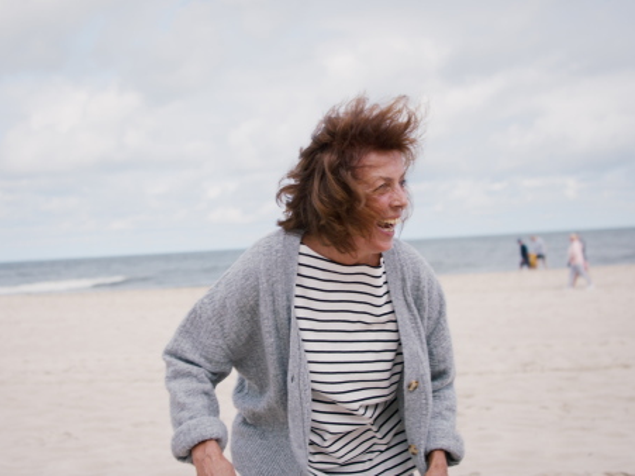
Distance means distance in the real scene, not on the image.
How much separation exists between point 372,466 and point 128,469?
10.1 ft

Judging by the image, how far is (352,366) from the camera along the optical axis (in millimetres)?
2158

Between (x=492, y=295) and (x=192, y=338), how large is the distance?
16929 mm

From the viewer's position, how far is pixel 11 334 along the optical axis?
14.2 metres

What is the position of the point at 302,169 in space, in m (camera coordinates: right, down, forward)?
(-0.05, -0.24, 2.22)

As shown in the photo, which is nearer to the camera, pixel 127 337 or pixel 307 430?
pixel 307 430

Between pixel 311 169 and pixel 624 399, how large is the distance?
17.3ft

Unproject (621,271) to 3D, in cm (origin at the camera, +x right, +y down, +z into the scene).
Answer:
(1192, 130, 2541)

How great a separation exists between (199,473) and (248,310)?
52 cm

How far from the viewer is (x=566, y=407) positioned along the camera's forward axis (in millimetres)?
6010

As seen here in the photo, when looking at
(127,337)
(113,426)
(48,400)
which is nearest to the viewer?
(113,426)

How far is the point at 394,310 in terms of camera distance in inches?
86.8

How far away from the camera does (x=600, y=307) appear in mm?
13547

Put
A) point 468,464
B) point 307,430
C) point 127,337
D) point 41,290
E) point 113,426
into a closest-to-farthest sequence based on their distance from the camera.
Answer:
1. point 307,430
2. point 468,464
3. point 113,426
4. point 127,337
5. point 41,290

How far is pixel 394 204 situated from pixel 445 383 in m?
0.70

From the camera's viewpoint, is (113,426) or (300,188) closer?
(300,188)

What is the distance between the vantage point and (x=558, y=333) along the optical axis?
1054cm

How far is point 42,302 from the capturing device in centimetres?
2541

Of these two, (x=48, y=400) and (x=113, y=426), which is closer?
(x=113, y=426)

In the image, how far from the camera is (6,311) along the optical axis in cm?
2097

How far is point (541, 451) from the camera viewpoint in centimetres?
474

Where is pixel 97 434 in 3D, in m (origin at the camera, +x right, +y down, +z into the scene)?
(-1.94, 1.73, 5.65)

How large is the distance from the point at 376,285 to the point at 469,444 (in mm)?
3261
